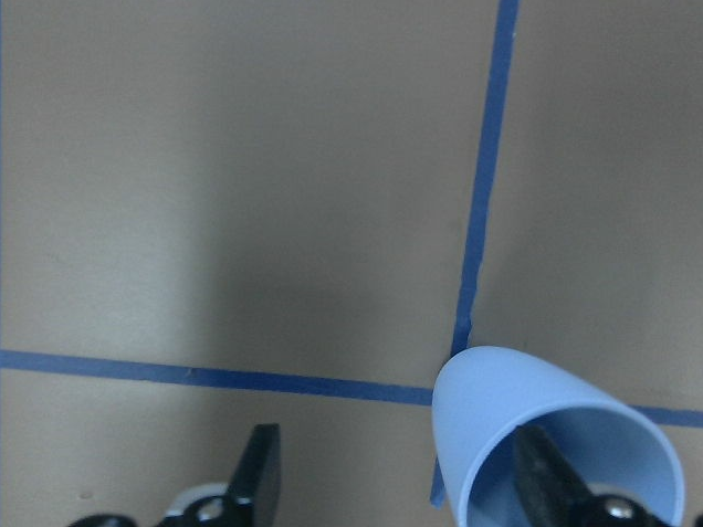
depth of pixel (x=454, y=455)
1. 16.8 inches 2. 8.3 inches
2.
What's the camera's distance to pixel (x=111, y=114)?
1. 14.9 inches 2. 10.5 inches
2.
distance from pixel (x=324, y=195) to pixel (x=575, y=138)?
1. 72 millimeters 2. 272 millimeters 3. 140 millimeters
3.
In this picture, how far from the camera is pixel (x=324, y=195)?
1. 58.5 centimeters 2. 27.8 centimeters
2.
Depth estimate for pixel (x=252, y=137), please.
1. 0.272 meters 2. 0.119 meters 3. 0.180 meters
1.
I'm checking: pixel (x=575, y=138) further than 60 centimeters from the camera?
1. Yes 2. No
2.
